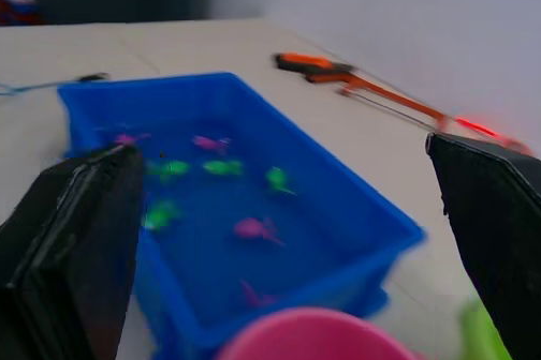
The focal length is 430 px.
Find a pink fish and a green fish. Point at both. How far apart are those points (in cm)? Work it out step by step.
Pink fish: at (249, 228), depth ≈ 36.9 cm
Green fish: at (221, 167), depth ≈ 43.2 cm
Difference in the image plane ≈ 5.7 cm
Depth difference = 43.2 − 36.9 = 6.3 cm
Straight-line distance = √(difference in the image plane² + depth difference²) = √(5.7² + 6.3²) = 8.5 cm
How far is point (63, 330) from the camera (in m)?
0.06
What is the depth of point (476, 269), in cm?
8.1
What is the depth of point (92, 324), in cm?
6.5
